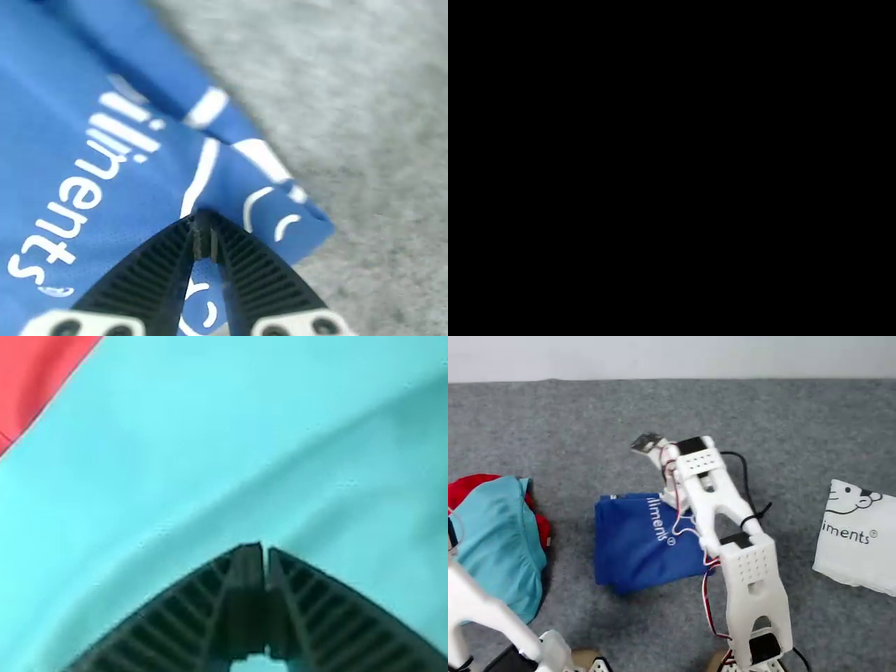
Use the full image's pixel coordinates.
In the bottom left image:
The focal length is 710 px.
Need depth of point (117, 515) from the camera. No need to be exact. Approximately 23 cm
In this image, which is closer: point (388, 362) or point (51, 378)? Point (388, 362)
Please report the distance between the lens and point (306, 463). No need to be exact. Approximately 21 cm
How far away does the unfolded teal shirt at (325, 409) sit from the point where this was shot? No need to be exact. Approximately 21 cm
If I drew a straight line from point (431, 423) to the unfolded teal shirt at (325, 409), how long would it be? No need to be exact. Approximately 3 cm
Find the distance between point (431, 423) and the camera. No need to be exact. Approximately 20 cm
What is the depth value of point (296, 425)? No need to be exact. Approximately 21 cm
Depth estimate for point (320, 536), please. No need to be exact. Approximately 22 cm
